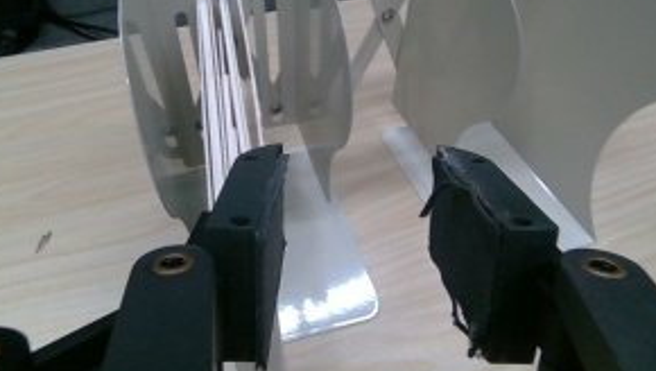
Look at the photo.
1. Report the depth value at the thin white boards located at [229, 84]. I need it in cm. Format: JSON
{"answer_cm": 19.5}
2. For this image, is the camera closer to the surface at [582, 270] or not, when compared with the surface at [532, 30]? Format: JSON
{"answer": true}
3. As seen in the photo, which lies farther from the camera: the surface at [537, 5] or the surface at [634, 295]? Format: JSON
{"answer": "surface at [537, 5]"}
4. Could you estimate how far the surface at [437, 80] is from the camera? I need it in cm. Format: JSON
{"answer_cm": 29.1}
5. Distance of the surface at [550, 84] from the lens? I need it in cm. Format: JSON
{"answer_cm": 30.7}
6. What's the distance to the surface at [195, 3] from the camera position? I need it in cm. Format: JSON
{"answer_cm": 24.9}
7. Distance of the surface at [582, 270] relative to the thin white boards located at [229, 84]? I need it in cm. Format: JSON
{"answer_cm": 15.4}
